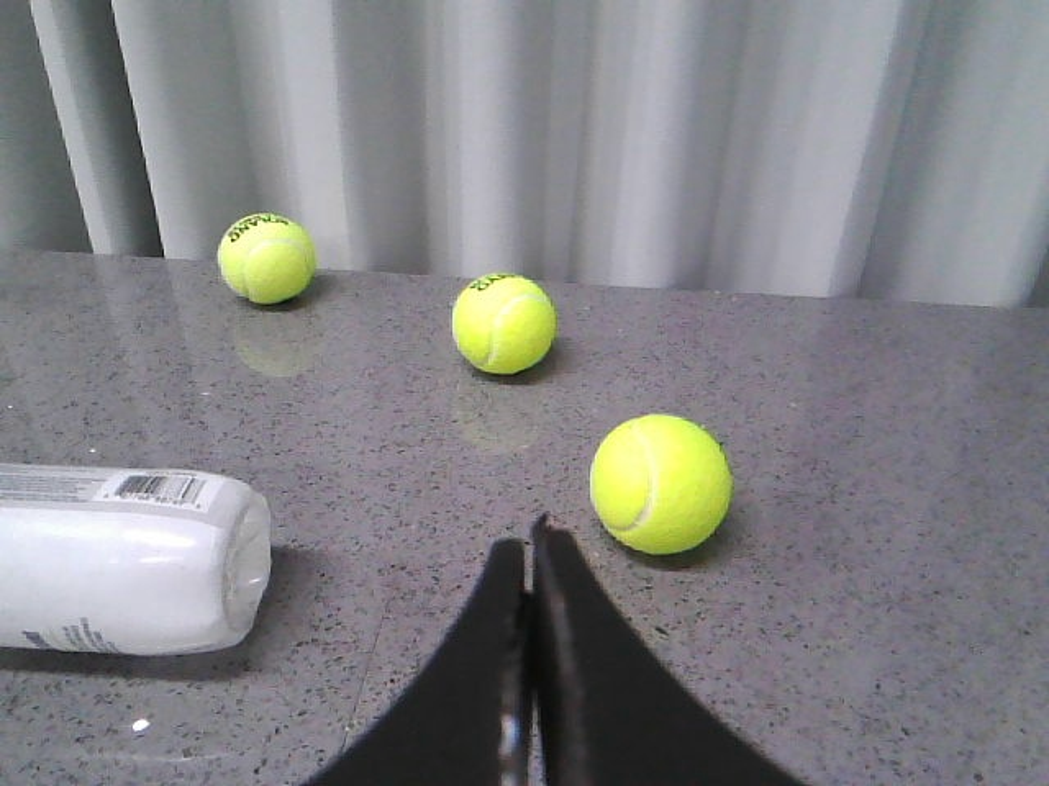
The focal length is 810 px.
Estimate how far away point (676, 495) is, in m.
0.365
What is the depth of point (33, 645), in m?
0.317
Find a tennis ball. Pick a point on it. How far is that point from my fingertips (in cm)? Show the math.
Where the fingertips would meet: at (540, 595), depth: about 11.7 cm
Tennis ball: at (661, 475), depth: about 36.6 cm
Ahead = object depth - fingertip depth = 36.6 - 11.7 = 24.9 cm
Right of the fingertips: about 6.1 cm
Down from the fingertips: about 1.4 cm
Distance = sqrt(ahead^2 + right^2 + down^2) = sqrt(24.9^2 + 6.1^2 + 1.4^2) = 25.7 cm
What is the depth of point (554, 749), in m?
0.087
